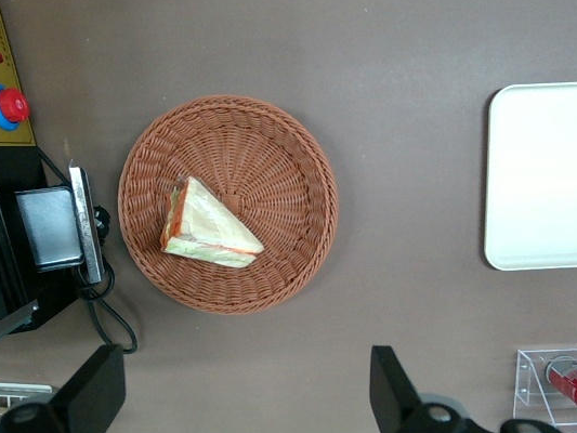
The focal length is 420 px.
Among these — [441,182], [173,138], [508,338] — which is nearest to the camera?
[173,138]

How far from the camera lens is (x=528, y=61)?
0.579m

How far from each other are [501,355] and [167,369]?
0.522 meters

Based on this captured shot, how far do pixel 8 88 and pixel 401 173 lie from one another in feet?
1.756

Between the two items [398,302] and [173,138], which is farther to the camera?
[398,302]

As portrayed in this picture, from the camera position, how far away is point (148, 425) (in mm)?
670

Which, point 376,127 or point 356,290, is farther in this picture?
point 356,290

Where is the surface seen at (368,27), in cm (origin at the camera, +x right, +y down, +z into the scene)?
(10.9, -25.7, 57.0)

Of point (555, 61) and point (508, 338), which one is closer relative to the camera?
point (555, 61)

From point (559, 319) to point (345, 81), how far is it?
0.485m

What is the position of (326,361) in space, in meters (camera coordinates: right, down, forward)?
(0.059, 0.225, 0.653)

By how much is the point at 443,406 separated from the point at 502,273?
23.55 inches

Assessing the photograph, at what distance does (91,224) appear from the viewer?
53.7 centimetres

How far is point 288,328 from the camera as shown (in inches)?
25.33

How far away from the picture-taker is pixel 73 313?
635 mm

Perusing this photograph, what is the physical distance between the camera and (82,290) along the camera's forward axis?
0.605 m

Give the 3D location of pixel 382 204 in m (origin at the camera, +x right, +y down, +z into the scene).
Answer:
(0.136, -0.018, 0.612)

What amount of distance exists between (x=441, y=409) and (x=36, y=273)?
0.562 m

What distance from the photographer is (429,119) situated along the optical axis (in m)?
0.592

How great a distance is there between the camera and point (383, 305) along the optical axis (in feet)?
2.095

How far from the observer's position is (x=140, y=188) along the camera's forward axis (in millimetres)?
567

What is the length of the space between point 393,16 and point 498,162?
251 millimetres

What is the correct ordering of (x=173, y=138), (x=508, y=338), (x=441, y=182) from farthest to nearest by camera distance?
(x=508, y=338) > (x=441, y=182) > (x=173, y=138)
